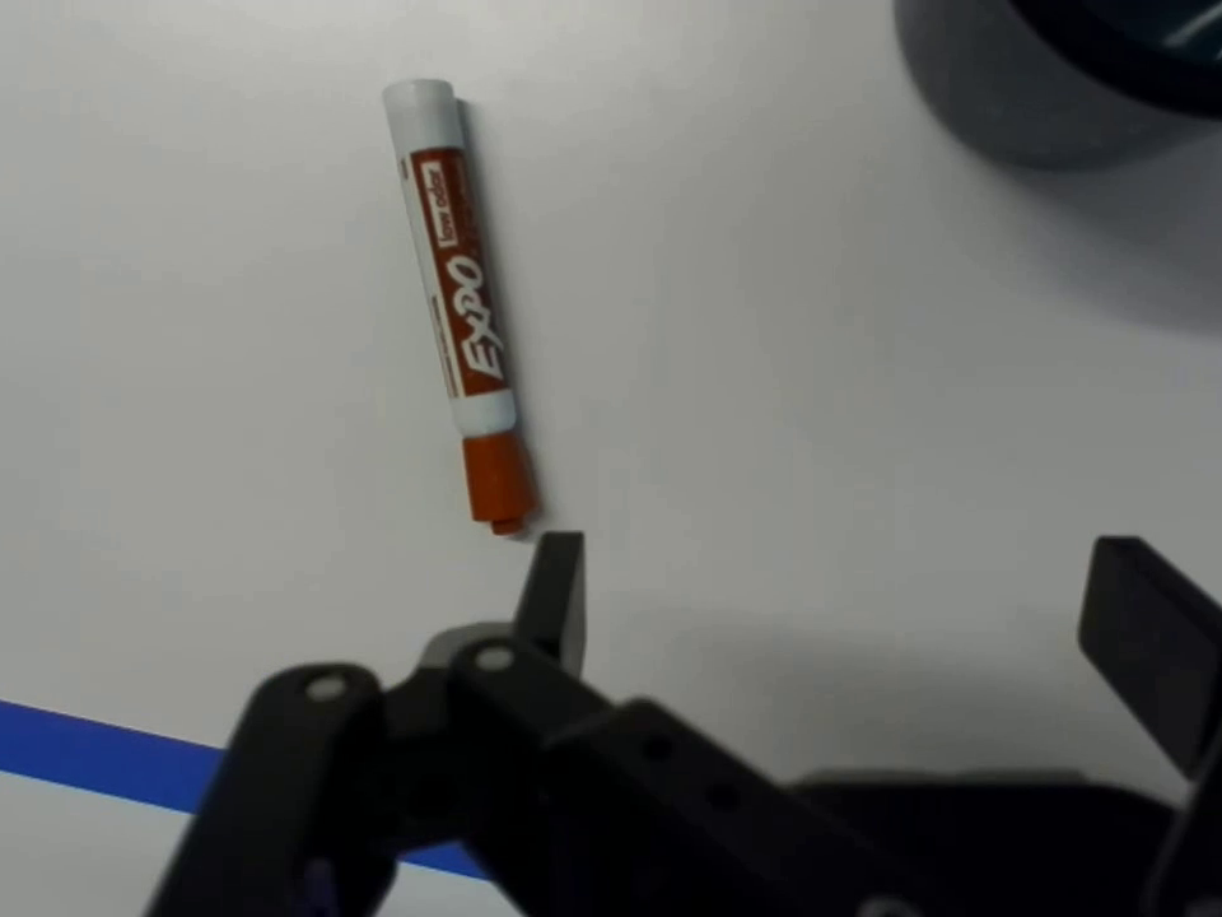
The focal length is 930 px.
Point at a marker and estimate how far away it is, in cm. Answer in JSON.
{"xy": [455, 293], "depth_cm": 24.3}
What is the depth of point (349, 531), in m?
0.27
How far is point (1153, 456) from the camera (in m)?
0.25
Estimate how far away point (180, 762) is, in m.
0.29
